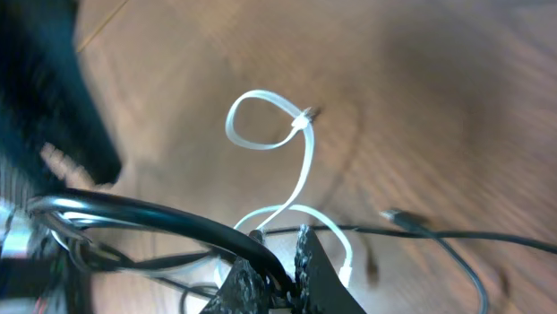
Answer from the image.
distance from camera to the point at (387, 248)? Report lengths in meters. About 0.267 m from the camera.
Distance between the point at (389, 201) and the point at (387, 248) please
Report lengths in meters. Approximately 0.044 m.
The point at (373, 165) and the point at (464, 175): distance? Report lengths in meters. Close to 0.079 m.
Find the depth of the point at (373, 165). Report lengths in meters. Its depth is about 0.299 m.
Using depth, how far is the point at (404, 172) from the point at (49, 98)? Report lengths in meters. roughly 0.276 m
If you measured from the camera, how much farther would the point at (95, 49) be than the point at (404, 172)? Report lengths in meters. 0.426 m more distance.
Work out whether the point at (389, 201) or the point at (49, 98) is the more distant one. I'd go with the point at (389, 201).
